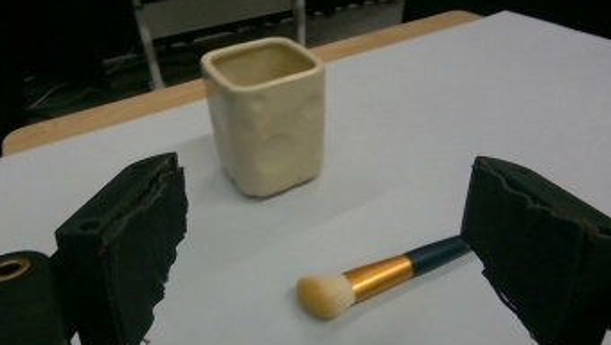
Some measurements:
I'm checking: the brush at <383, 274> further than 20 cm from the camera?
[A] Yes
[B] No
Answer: A
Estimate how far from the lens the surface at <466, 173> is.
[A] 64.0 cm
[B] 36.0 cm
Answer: B
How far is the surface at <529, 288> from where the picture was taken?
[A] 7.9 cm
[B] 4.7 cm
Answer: A
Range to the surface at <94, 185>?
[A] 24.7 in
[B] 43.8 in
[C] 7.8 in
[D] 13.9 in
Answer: D
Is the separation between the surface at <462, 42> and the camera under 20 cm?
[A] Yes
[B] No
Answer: B
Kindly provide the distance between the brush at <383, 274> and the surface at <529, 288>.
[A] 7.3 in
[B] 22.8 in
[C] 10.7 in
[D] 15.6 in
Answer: A
